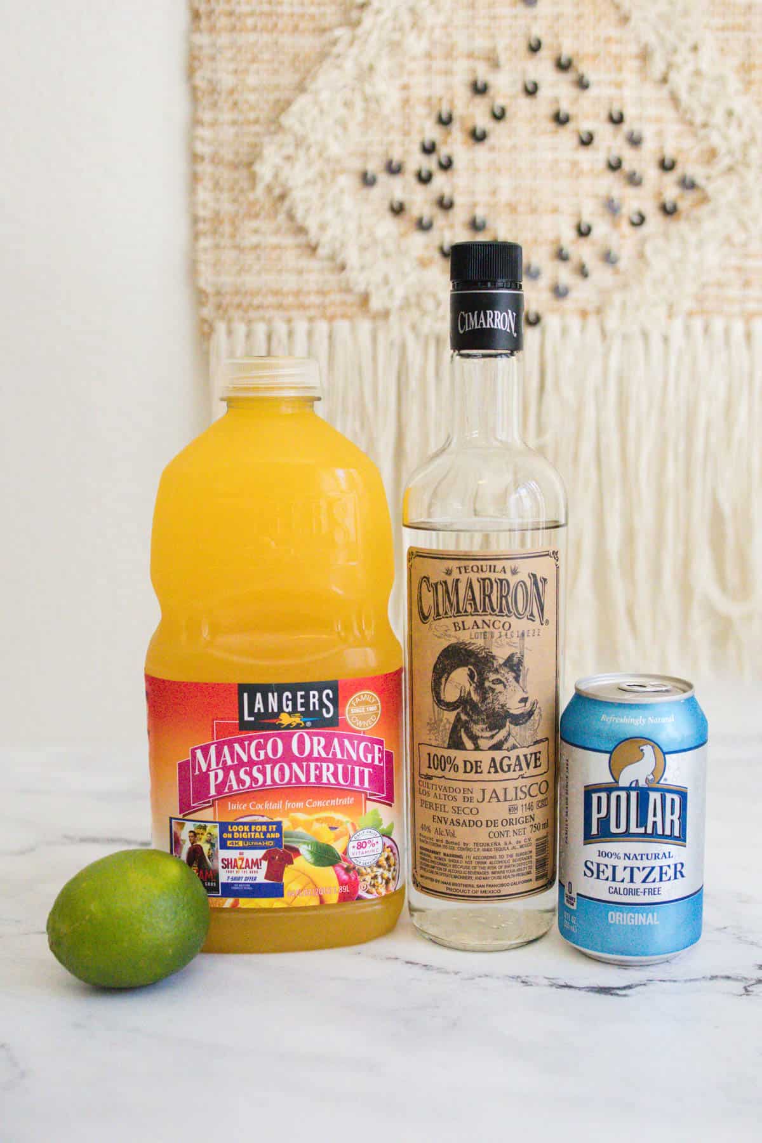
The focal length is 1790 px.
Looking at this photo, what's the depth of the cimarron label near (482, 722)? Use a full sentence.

Looking through the camera, the cimarron label near (482, 722) is about 80.4 cm away.

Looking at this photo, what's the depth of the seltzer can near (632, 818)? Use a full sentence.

Looking through the camera, the seltzer can near (632, 818) is about 78.0 cm away.

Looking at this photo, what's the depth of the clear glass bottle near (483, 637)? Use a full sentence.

Looking through the camera, the clear glass bottle near (483, 637) is about 80.0 cm away.

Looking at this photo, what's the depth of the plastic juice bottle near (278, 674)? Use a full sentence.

Looking through the camera, the plastic juice bottle near (278, 674) is about 81.3 cm away.

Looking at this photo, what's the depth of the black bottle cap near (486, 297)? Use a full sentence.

Looking through the camera, the black bottle cap near (486, 297) is about 78.4 cm away.

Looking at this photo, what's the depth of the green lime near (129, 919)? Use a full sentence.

Looking through the camera, the green lime near (129, 919) is about 75.3 cm away.

